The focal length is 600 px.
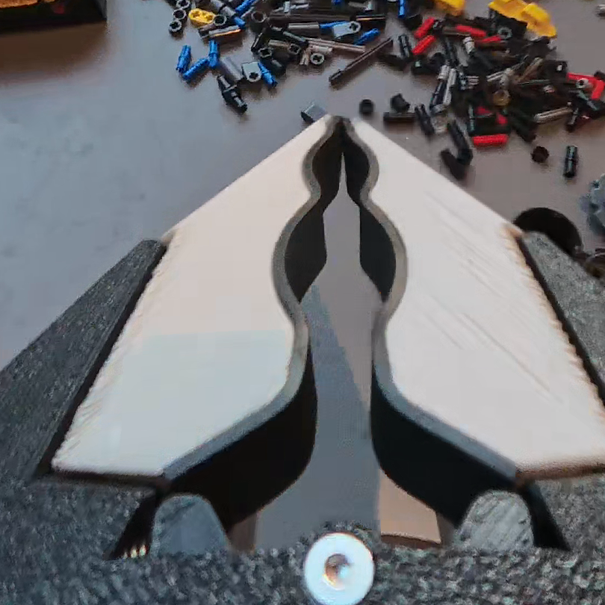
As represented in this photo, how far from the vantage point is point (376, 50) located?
0.292 metres

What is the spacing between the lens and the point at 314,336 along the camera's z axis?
25.7 cm

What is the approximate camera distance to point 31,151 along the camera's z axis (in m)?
0.283

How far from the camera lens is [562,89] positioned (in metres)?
0.278

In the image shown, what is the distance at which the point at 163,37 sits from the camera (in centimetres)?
30.1
